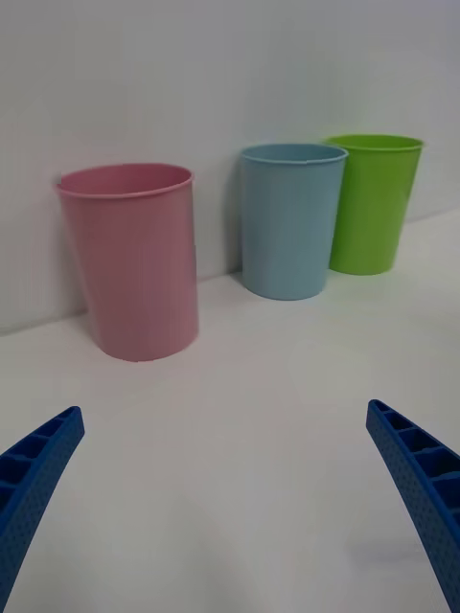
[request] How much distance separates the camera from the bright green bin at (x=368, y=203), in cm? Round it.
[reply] 62 cm
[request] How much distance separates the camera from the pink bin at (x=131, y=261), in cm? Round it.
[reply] 42 cm
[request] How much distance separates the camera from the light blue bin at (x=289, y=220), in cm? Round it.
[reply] 55 cm
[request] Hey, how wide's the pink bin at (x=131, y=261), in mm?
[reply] 144 mm
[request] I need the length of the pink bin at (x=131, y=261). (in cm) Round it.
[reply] 27 cm
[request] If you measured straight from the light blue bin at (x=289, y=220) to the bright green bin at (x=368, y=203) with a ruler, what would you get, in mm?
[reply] 163 mm
